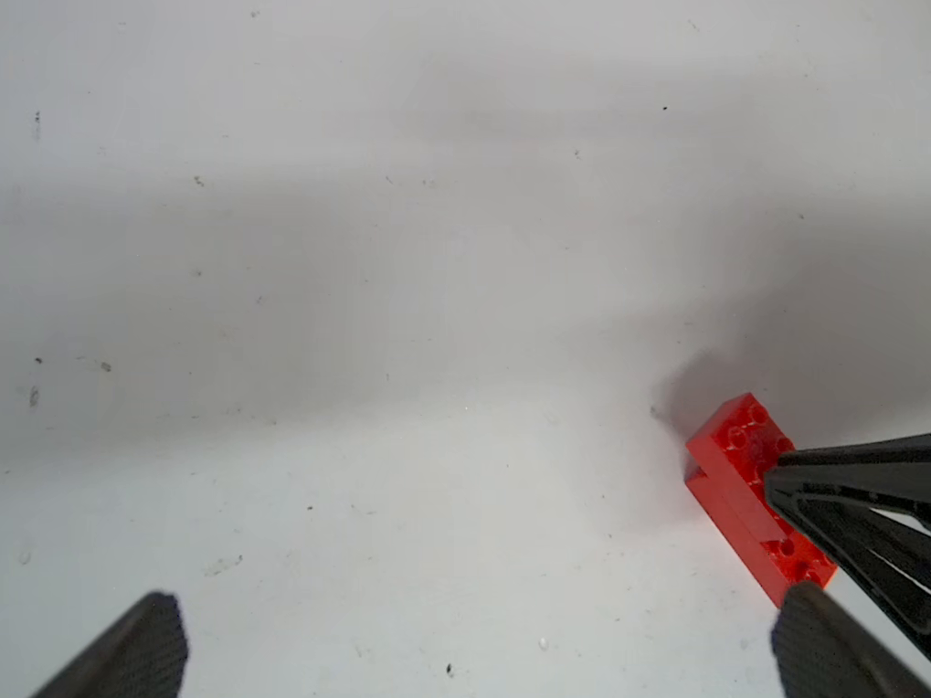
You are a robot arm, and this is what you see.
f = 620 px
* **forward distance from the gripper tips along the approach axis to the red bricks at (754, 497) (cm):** 12.4
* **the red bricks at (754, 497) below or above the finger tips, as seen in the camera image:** above
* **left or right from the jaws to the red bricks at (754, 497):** right
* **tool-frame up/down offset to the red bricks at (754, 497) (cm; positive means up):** -10.7
